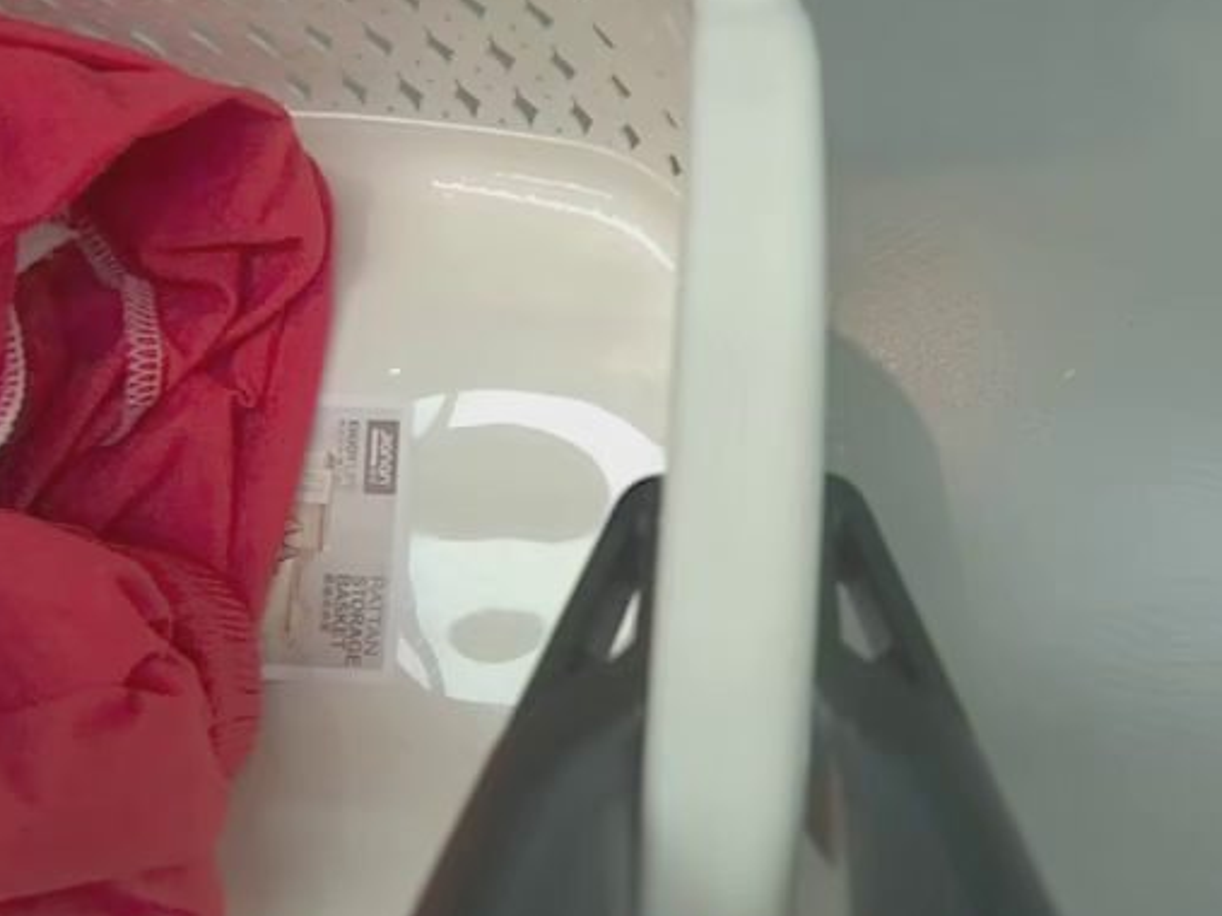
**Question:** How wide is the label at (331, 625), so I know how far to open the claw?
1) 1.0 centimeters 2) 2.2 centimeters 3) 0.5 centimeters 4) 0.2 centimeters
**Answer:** 2

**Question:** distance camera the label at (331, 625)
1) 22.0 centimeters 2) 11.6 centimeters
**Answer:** 1

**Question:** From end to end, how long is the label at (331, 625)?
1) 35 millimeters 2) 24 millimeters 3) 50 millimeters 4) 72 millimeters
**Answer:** 3

